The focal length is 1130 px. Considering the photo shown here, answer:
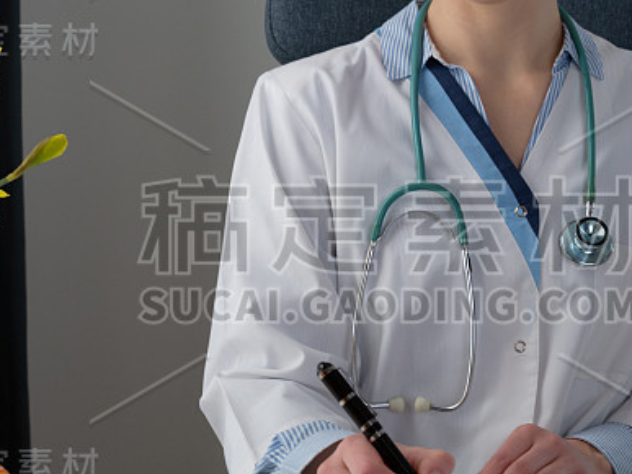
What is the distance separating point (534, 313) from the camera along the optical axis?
1285mm

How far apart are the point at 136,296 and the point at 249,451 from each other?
1.13 meters

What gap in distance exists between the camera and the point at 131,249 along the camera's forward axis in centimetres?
226

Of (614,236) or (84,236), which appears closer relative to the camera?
(614,236)

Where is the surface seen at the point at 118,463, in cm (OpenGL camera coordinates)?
(-39, -45, -227)

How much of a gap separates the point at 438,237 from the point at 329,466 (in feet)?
1.63

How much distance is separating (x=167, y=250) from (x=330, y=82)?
0.98 meters

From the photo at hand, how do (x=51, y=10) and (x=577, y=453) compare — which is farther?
(x=51, y=10)

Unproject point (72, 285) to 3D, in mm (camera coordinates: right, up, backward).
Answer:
(-476, -95, -2247)

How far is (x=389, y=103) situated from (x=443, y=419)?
39cm

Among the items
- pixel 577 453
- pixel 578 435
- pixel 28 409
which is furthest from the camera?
pixel 28 409

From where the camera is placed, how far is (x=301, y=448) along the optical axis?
3.57 ft

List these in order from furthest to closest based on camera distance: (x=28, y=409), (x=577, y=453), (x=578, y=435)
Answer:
(x=28, y=409), (x=578, y=435), (x=577, y=453)

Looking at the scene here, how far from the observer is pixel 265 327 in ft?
4.08

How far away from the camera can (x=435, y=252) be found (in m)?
1.30

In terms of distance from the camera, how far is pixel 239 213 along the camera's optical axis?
1379mm

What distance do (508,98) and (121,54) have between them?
42.3 inches

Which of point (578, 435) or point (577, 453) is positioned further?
point (578, 435)

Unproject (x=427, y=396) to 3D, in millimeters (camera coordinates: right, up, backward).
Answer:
(130, -187, -1316)

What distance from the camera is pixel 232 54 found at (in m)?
2.26

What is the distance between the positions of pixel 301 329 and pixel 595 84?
1.60 ft

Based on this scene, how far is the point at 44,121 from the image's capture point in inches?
88.0

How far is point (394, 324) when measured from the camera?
1.31 meters
